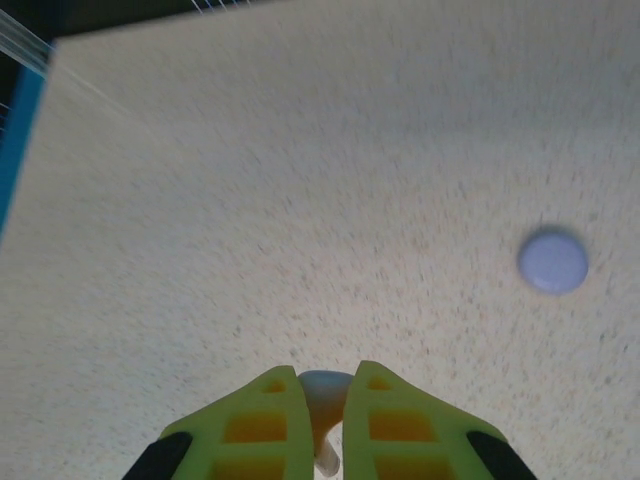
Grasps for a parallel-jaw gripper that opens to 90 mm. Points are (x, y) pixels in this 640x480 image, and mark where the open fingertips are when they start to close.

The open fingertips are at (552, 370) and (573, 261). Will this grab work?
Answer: No

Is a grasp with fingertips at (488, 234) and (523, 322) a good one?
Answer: No

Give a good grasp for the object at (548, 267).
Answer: [[519, 234], [586, 298]]

